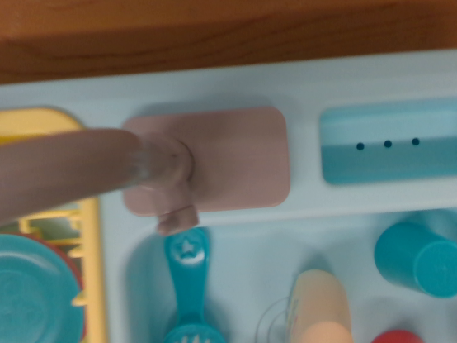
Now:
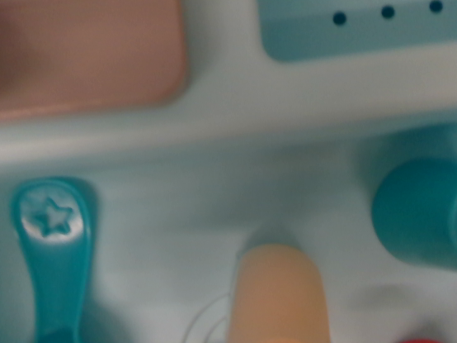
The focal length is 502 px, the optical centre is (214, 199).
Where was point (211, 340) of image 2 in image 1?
[275, 325]
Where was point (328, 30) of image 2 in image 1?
[354, 152]
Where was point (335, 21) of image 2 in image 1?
[357, 148]
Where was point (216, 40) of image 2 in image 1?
[301, 173]
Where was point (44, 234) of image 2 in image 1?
[181, 257]
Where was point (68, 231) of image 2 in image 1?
[195, 255]
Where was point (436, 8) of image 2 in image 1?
[415, 143]
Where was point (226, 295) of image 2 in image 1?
[285, 298]
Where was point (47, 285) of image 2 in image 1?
[183, 287]
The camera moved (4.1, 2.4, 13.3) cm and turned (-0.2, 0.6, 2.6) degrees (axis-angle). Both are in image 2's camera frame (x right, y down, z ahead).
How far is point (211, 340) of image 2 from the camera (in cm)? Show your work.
In image 1: (275, 325)
Lens distortion: small
With the camera's turn undone = (275, 325) rotated by (0.2, -0.6, -2.6) degrees = (275, 320)
Parallax in x = 275 - 211 = 64 px
Pixels from centre = 275 - 214 = 61 px
Depth = (focal length · move right - pixels from centre · move ahead) / parallax = (502 · 4.1 - 61 · 13.3) / 64 = (2058.2 - 811.3) / 64 = 1246.9 / 64 = 19.5 cm
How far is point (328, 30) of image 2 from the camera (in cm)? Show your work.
In image 1: (354, 152)
Lens distortion: small
With the camera's turn undone = (354, 152) rotated by (0.2, -0.6, -2.6) degrees = (346, 144)
Parallax in y = 144 - 30 = 114 px
Pixels from centre = 144 - 199 = -55 px
Depth = (focal length · move down - pixels from centre · move ahead) / parallax = (502 · 2.4 - (-55) · 13.3) / 114 = (1204.8 - (-731.5)) / 114 = 1936.3 / 114 = 17.0 cm
